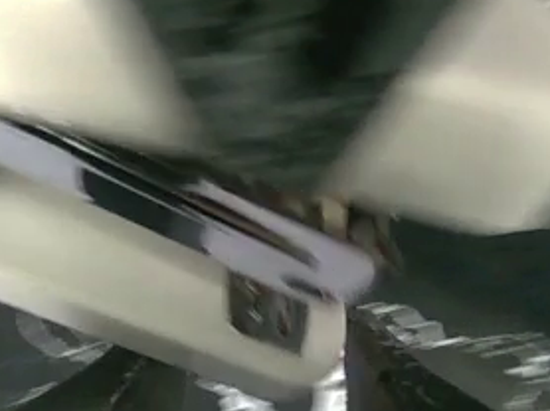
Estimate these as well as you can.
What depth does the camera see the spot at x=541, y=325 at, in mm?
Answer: 242
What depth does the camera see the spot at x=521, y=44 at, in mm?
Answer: 69
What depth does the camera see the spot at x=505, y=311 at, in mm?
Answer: 246
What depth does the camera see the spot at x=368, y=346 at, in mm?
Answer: 126
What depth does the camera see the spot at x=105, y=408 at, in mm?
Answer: 94
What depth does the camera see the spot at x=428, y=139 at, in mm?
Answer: 72
